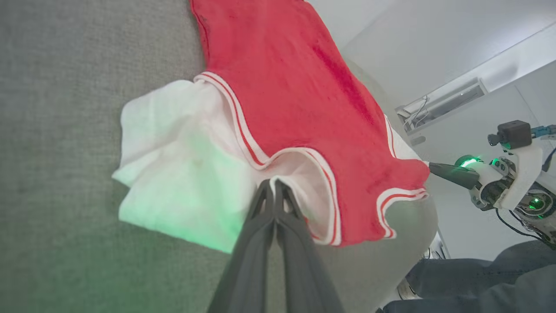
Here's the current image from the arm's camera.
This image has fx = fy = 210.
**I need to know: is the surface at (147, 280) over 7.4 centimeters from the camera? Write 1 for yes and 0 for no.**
1

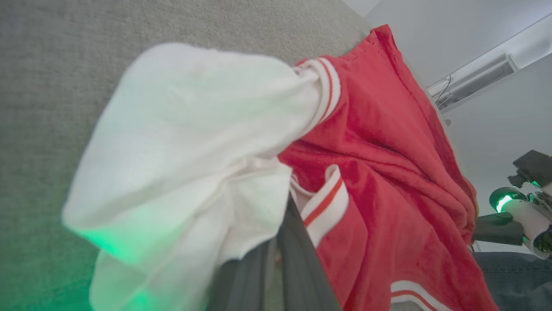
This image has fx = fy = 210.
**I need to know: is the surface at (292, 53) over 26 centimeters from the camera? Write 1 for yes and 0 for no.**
0

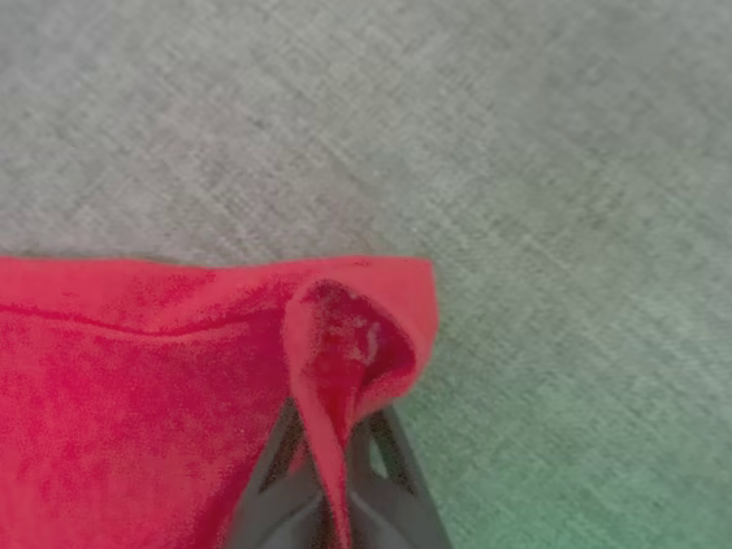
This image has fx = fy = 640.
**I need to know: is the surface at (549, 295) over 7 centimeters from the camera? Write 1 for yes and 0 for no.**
1

